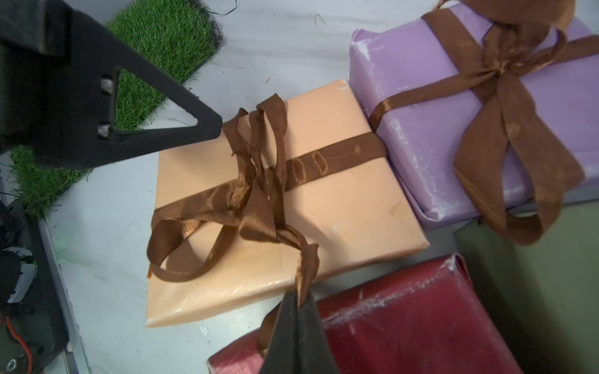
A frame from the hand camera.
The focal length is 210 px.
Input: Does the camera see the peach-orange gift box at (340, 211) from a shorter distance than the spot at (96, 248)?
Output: Yes
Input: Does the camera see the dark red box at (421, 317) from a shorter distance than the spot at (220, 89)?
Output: Yes
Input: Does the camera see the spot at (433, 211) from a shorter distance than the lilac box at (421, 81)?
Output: Yes
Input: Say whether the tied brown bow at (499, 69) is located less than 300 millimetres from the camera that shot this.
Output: Yes
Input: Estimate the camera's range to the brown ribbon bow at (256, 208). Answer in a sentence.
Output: The camera's distance to the brown ribbon bow at (256, 208) comes out to 121 millimetres.
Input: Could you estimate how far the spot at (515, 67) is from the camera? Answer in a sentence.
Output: The estimated depth of the spot at (515, 67) from the camera is 120 millimetres.
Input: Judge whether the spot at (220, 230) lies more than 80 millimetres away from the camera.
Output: Yes
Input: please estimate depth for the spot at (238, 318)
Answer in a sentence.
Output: The z-distance from the camera to the spot at (238, 318) is 179 millimetres.
